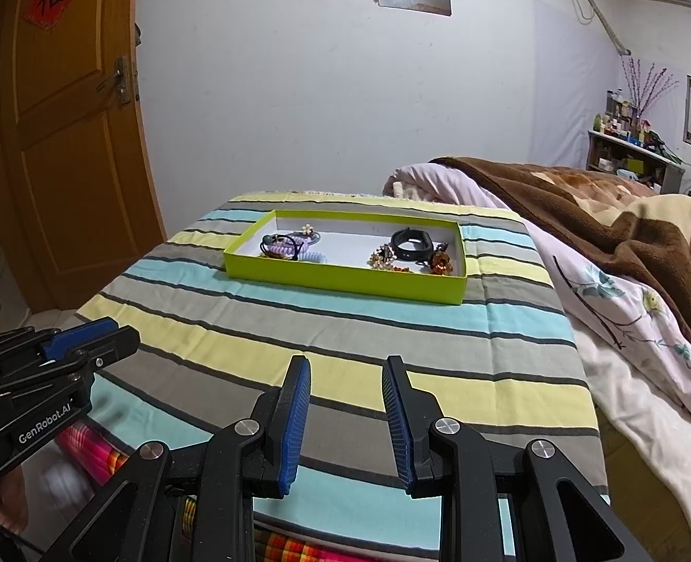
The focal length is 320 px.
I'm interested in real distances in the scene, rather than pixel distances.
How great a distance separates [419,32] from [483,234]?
4.383 feet

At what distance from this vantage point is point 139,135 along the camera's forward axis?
85.9 centimetres

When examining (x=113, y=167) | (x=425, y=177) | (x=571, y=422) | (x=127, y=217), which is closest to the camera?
(x=571, y=422)

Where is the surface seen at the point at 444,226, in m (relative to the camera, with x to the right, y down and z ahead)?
(0.139, -0.076, 0.432)

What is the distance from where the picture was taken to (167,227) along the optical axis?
139.6cm

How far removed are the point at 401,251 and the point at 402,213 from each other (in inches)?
6.47

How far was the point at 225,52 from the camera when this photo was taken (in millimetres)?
1049

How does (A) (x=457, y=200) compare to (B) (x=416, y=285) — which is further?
(A) (x=457, y=200)

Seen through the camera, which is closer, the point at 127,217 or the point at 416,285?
the point at 416,285

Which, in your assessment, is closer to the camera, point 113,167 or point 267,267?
point 267,267

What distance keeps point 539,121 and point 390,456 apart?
2.117m

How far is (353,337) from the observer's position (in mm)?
288

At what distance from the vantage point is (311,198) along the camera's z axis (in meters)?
0.615

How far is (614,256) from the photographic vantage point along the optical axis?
0.484 m

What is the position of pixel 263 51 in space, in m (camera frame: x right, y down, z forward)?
(-0.353, -0.990, 1.087)

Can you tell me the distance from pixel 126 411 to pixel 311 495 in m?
0.170

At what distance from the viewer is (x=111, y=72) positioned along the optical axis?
0.695 metres

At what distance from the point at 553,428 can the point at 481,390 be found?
0.228 feet

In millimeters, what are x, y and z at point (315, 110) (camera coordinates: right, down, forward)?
(-133, -765, 1288)

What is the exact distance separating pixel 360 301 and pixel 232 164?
49.51 inches

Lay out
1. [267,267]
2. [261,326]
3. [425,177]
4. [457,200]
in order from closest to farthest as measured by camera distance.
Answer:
[261,326] < [267,267] < [457,200] < [425,177]

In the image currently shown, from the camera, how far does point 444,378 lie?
0.242m

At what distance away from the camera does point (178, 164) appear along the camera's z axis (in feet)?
4.133
